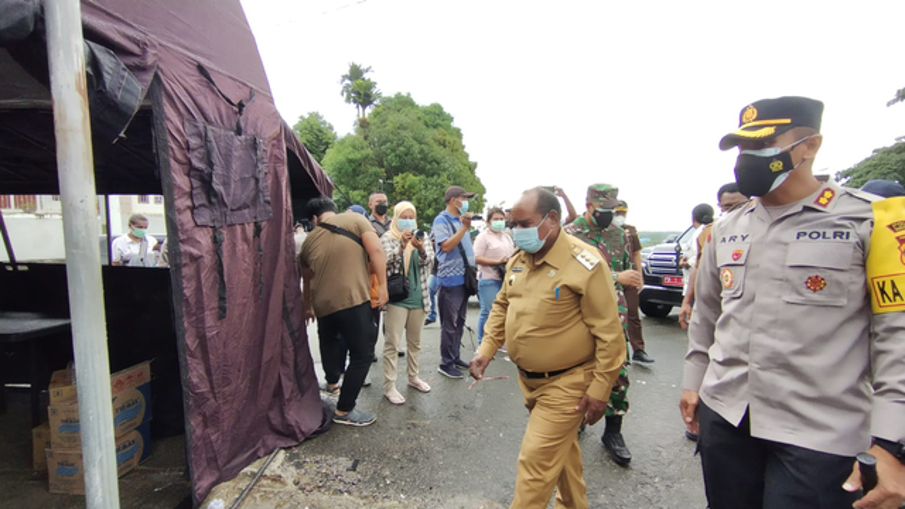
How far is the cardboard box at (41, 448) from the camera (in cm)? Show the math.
Opposite edges: (41, 423), (41, 473)
Actual span ≈ 35.7 cm
Span in the image = 473 - 423 = 50 px
Focal length ≈ 450 px
Distance = focal length × actual span / span in the image = 450 × 35.7 / 50 = 321.3 cm
